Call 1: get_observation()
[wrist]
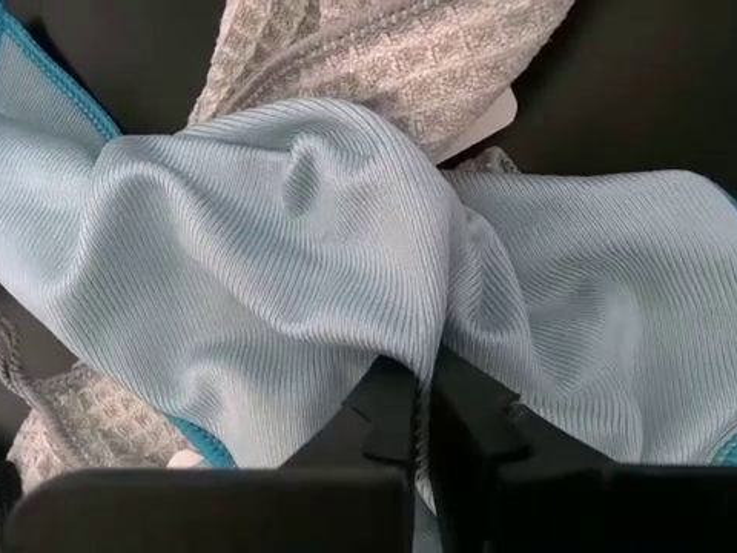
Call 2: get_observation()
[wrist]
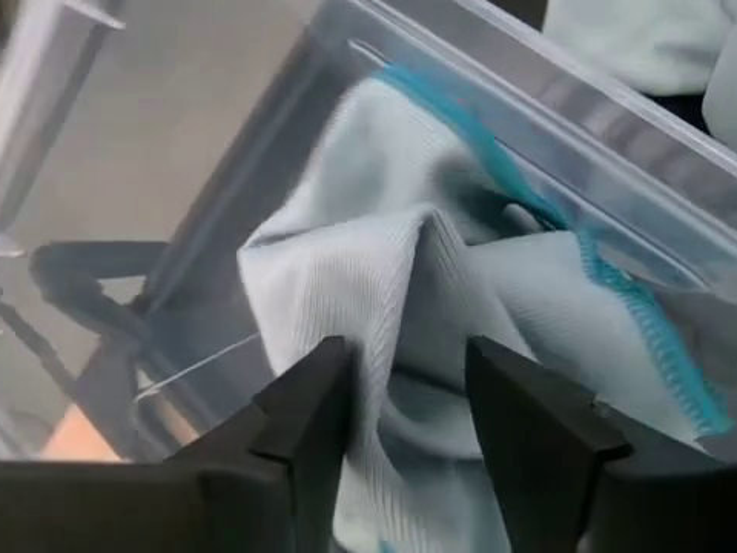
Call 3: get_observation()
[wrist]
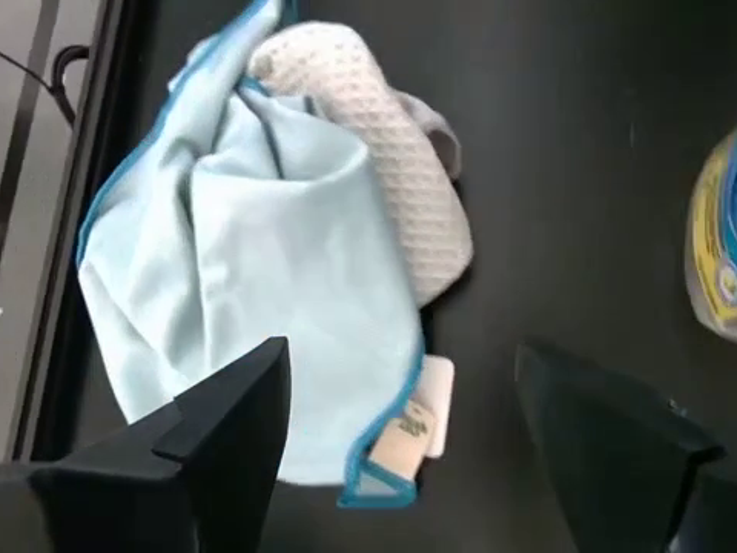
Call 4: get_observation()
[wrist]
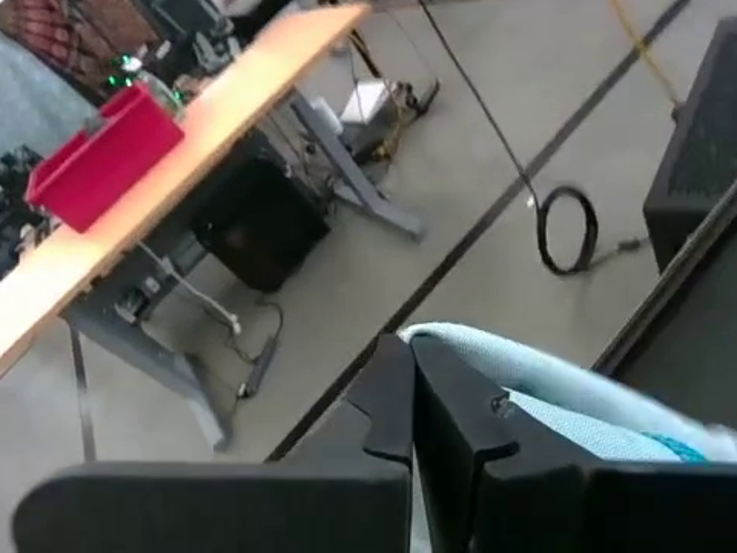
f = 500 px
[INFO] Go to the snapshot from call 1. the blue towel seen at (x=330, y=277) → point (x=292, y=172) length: 3 cm
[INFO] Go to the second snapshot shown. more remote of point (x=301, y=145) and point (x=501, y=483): Point (x=301, y=145)
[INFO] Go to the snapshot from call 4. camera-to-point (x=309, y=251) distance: 252 cm
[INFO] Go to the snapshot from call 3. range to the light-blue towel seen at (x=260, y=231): 21 cm
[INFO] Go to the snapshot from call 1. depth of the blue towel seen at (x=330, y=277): 11 cm
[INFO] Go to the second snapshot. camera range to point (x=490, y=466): 9 cm
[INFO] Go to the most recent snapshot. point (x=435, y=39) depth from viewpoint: 334 cm
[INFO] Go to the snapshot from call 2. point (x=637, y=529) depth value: 5 cm
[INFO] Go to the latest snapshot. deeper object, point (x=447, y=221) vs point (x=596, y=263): Point (x=447, y=221)
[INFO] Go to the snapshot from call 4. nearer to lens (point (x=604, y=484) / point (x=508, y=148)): Point (x=604, y=484)
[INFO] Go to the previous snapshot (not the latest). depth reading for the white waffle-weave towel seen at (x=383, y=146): 22 cm
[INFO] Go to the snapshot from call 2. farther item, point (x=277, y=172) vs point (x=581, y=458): Point (x=277, y=172)
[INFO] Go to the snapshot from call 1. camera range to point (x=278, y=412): 11 cm
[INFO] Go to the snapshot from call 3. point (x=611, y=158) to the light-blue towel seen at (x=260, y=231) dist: 18 cm
